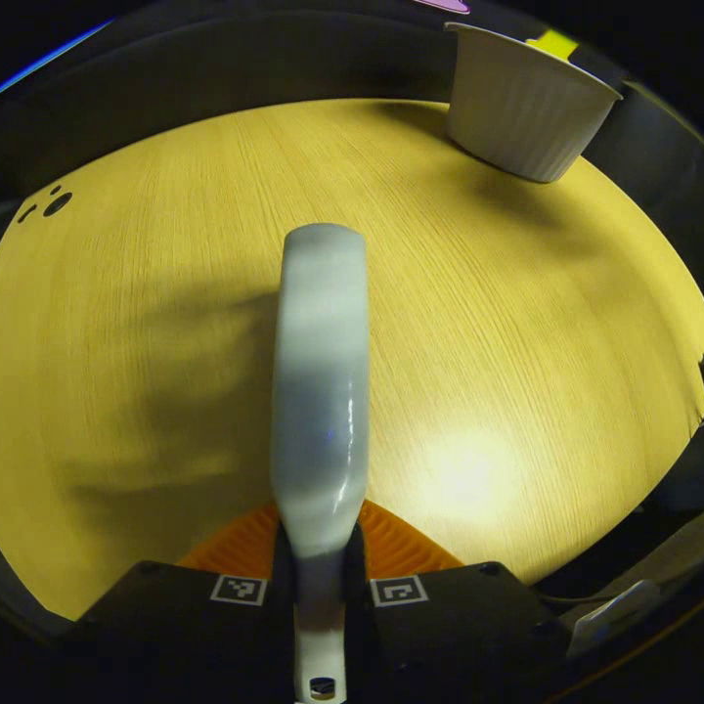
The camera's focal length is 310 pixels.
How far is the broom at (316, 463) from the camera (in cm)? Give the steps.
Physical span ≈ 3.4 cm
Edge pixels: (271, 463), (368, 463)
Apparent span = 368 − 271 = 97 px
Distance = focal length × physical span ÷ apparent span = 310 × 3.4 ÷ 97 = 10.9 cm
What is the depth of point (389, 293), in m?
0.201
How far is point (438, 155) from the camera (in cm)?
25.3
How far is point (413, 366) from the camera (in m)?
0.187
